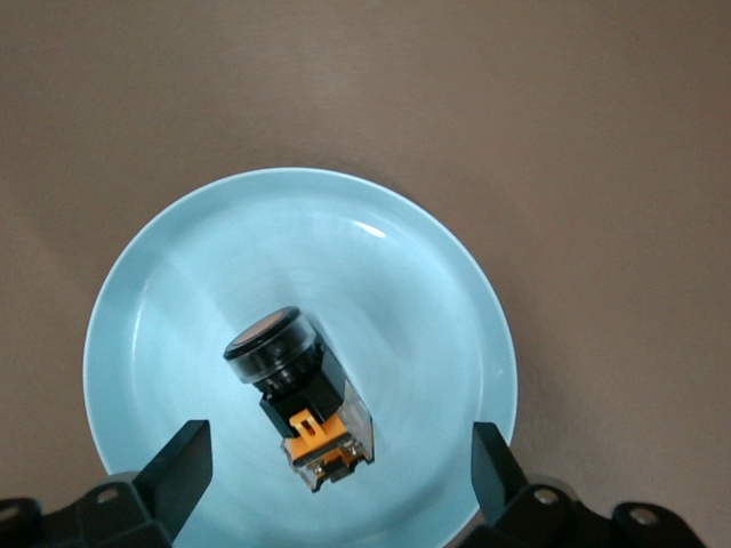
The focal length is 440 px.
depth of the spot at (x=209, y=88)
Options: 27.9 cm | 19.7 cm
19.7 cm

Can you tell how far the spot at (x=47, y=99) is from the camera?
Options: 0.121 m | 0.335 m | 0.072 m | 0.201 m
0.201 m

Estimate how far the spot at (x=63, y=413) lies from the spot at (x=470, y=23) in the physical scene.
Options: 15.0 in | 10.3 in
10.3 in

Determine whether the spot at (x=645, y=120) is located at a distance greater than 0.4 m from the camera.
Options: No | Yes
No

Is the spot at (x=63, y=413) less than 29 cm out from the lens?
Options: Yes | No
Yes

